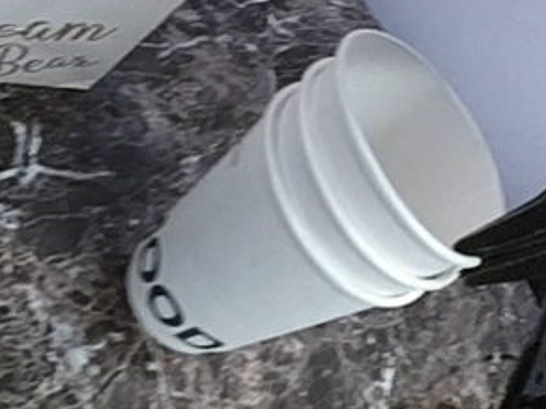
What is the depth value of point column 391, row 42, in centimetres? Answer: 22.2 centimetres from the camera.
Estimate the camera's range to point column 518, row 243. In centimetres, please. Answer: About 18.4 centimetres from the camera.
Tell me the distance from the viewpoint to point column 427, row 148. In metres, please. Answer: Roughly 0.250 metres.
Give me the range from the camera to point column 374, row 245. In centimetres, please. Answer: About 18.7 centimetres from the camera.
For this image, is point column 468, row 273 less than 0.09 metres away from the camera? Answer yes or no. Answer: no
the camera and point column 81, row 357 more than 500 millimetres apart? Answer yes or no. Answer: no
